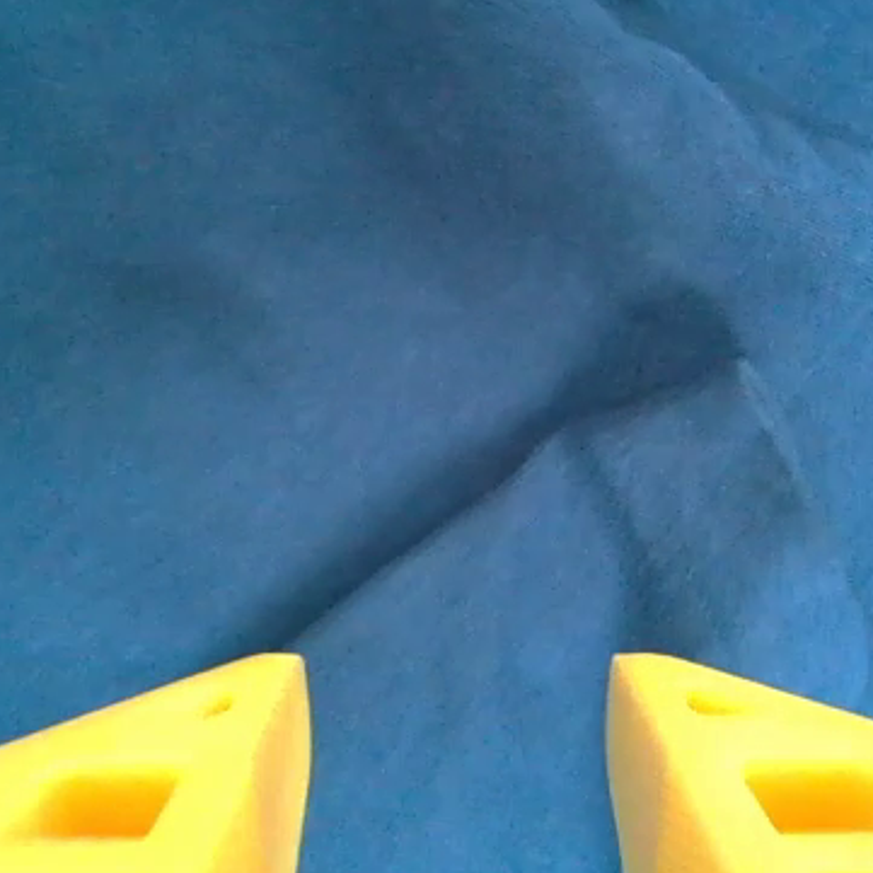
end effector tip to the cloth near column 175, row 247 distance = 7.1 centimetres
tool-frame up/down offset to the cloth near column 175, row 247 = up 2.8 centimetres
